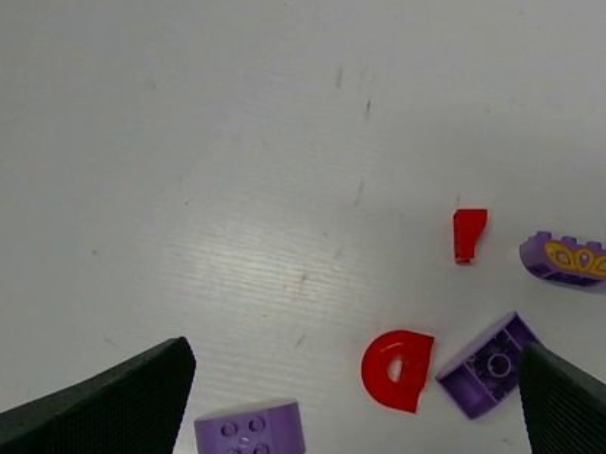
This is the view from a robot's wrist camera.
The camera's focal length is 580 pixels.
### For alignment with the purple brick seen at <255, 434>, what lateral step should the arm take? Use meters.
0.064m to the left, more or less.

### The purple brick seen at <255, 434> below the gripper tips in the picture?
Yes.

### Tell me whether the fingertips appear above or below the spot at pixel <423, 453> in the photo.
In the photo, the fingertips are above the spot at pixel <423, 453>.

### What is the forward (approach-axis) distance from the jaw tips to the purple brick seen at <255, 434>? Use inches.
It's 2.4in.

